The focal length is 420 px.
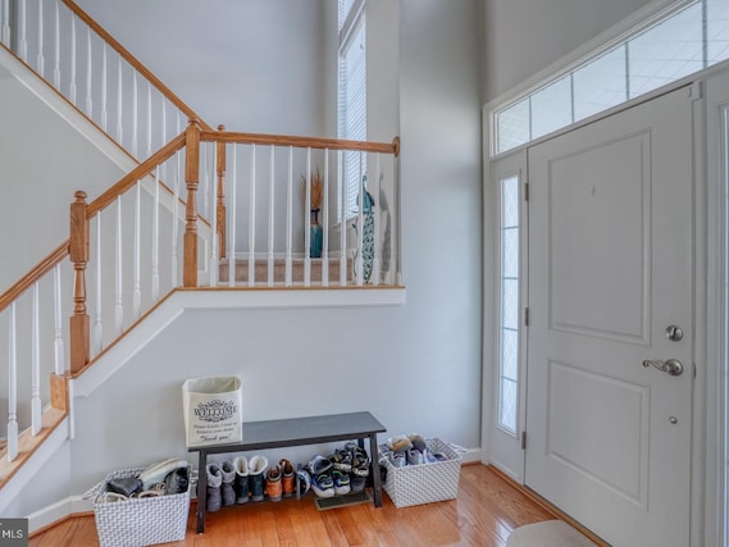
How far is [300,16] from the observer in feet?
15.0

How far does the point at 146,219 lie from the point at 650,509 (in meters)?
3.28

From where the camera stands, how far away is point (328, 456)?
2.57 meters

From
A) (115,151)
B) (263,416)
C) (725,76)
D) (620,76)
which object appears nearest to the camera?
(725,76)

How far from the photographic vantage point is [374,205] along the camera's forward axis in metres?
2.93

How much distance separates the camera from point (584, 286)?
2132 mm

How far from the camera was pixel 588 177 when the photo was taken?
210 cm

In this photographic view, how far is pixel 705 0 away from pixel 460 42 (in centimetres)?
144

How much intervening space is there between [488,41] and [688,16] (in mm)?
1288

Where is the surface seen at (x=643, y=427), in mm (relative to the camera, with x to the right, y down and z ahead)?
(1207, 666, 1846)

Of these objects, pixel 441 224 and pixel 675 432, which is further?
pixel 441 224

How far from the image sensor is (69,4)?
2985 mm

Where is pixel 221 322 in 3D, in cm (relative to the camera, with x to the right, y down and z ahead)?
(-83, 28, 236)

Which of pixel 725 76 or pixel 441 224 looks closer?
pixel 725 76

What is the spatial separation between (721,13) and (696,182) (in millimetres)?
617

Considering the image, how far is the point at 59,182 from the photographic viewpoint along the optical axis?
2827 mm

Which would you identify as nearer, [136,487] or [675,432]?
[675,432]

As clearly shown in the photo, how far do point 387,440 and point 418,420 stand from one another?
24cm

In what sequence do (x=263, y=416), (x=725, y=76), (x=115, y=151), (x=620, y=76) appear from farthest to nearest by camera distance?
1. (x=115, y=151)
2. (x=263, y=416)
3. (x=620, y=76)
4. (x=725, y=76)

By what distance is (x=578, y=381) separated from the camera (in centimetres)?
217

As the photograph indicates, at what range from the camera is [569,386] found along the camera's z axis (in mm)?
2220

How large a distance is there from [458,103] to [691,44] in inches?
52.3

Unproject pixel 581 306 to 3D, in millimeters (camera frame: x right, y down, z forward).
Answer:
(1096, 169, 2153)
